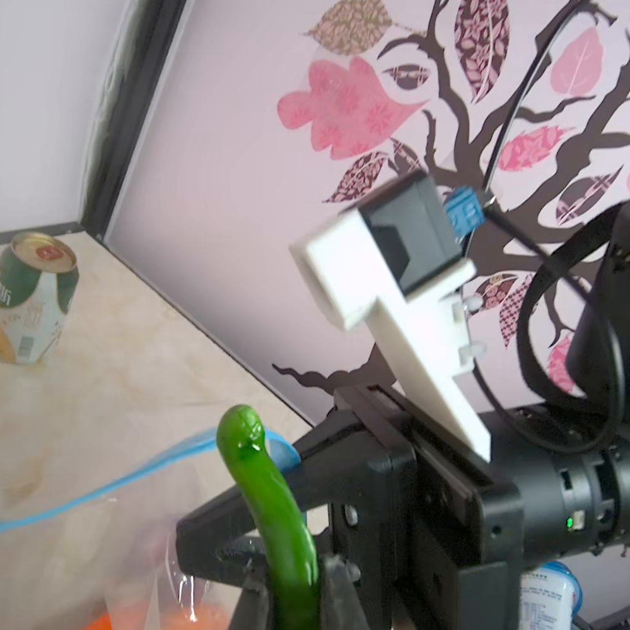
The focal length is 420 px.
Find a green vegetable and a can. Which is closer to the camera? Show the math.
Green vegetable: at (279, 518), depth ≈ 8.3 cm
Can: at (39, 266), depth ≈ 37.8 cm
Depths: 8.3 < 37.8
Closer to the camera: green vegetable
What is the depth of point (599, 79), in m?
0.443
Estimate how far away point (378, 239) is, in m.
0.127
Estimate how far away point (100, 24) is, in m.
0.544
